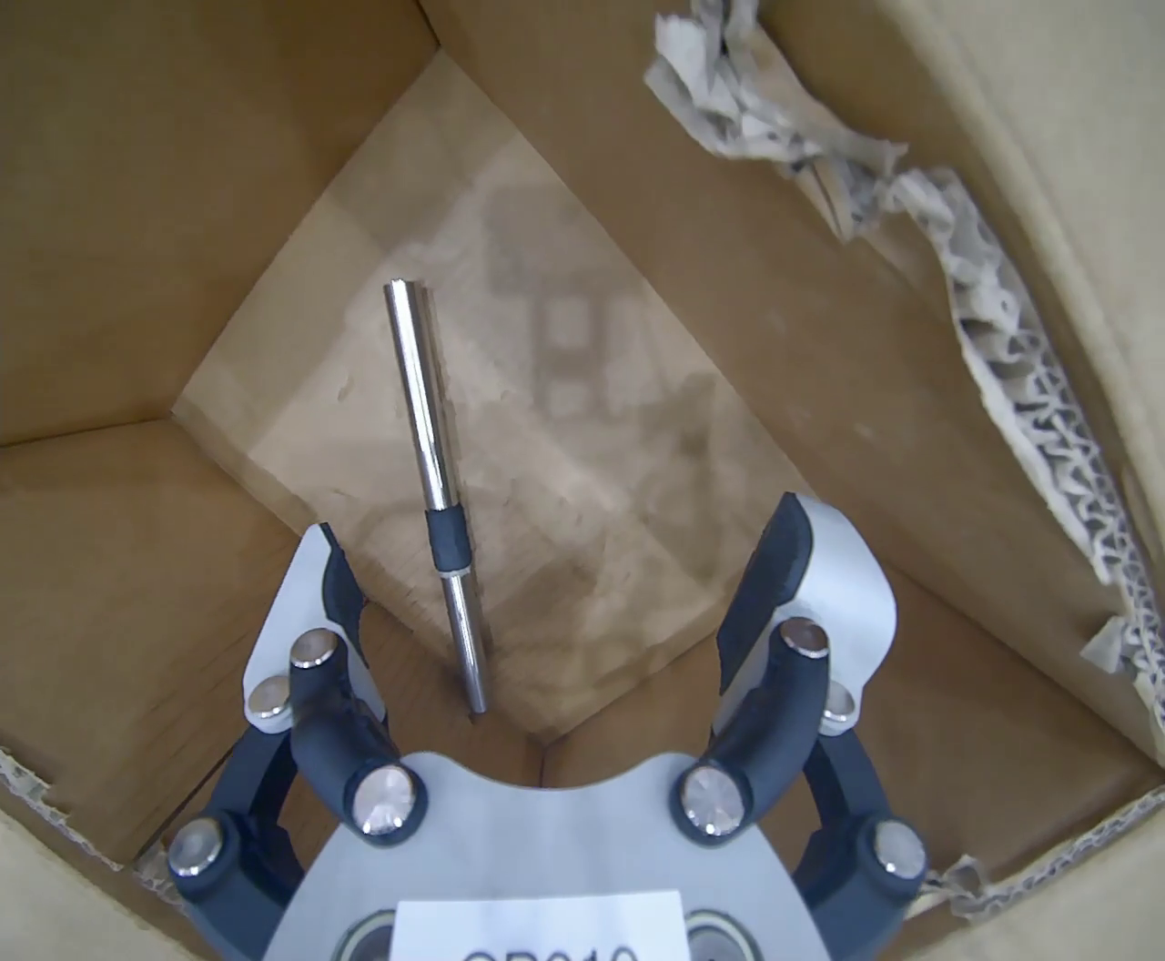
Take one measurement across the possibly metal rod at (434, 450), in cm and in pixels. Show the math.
Physical size ≈ 21.9 cm
Edges: (403, 279), (482, 713)
Apparent size = √((482 - 403)² + (713 - 279)²) = 441 px
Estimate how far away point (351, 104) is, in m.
0.155
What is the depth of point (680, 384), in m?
0.208
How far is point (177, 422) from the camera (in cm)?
21.9
